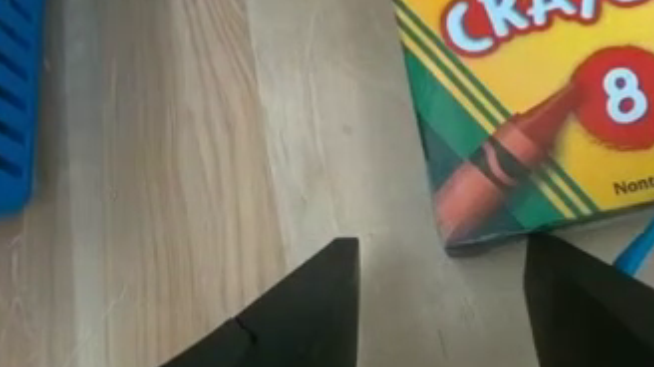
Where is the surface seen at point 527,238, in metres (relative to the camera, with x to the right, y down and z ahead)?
(0.034, 0.009, 0.106)

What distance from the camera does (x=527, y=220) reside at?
0.10 meters

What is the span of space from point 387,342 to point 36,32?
0.315 feet

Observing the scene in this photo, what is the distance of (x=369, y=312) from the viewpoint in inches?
4.45

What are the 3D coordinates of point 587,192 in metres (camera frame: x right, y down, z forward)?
(0.041, 0.001, 0.097)

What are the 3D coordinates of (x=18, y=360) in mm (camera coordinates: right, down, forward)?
(-58, 33, 130)

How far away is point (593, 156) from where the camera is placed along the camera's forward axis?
9.8 centimetres

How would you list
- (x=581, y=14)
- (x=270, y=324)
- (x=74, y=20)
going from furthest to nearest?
(x=74, y=20), (x=581, y=14), (x=270, y=324)

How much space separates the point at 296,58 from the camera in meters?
0.13

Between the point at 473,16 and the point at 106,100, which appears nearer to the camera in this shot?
the point at 473,16

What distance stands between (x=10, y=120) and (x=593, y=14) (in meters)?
0.11

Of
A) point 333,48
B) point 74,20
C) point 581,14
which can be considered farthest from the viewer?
point 74,20

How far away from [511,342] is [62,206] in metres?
0.09

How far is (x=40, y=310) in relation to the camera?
13.2 cm

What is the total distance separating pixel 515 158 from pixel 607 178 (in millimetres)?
14

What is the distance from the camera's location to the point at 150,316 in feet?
0.41

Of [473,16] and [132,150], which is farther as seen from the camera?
[132,150]

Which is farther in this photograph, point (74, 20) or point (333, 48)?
point (74, 20)

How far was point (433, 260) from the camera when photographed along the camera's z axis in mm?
112

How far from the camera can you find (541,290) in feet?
0.32

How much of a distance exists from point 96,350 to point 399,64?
3.07 inches

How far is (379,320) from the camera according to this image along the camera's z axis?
11.2 centimetres

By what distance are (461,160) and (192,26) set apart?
0.223ft
